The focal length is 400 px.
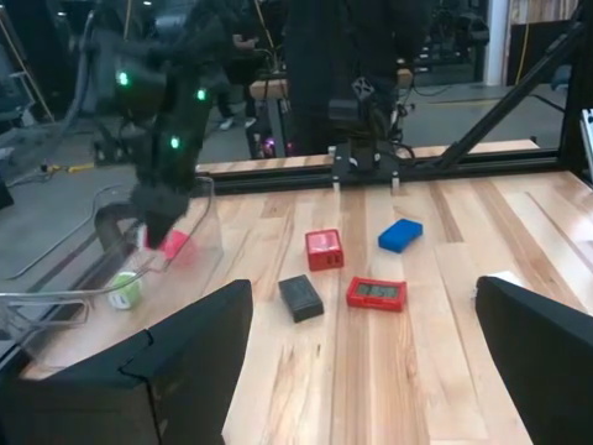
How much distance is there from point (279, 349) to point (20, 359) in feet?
0.91

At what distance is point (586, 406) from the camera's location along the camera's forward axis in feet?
0.21

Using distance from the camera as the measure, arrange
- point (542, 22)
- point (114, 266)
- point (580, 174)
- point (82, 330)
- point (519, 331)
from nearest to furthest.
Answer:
1. point (519, 331)
2. point (82, 330)
3. point (114, 266)
4. point (580, 174)
5. point (542, 22)

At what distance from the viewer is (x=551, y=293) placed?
16.22 inches

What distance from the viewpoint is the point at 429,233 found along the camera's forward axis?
0.56 metres

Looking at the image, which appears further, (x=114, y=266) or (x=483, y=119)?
(x=483, y=119)

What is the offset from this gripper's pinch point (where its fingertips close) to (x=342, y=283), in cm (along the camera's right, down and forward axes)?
(3.8, 5.5, 38.4)

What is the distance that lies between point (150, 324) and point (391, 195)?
0.43 meters

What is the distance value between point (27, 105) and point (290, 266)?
4.99 metres

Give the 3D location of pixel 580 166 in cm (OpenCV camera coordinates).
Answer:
(49.4, -9.8, 65.0)

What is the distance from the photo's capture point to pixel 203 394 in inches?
3.02

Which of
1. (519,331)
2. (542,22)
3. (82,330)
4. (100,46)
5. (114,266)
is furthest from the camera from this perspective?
(542,22)

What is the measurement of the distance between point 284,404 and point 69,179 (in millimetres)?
4071

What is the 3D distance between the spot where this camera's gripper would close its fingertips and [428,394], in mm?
276

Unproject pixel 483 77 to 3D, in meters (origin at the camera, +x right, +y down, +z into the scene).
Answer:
(2.261, -1.755, 4.632)

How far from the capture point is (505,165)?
696 millimetres

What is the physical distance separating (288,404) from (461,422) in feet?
0.48

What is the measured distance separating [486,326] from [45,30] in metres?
5.53

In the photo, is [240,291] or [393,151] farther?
[393,151]

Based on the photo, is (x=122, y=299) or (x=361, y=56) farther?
(x=361, y=56)

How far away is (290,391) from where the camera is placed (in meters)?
0.36

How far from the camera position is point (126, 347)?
6.9cm

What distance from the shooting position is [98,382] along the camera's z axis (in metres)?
0.06

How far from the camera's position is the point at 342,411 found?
33.5 centimetres

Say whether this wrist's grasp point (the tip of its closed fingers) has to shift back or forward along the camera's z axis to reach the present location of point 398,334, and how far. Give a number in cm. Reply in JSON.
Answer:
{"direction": "forward", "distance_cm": 29.3}

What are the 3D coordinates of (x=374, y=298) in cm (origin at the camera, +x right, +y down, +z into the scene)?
(8.7, 8.4, 43.7)

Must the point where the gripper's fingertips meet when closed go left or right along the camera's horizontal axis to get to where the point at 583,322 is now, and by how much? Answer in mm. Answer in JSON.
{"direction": "right", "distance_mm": 35}
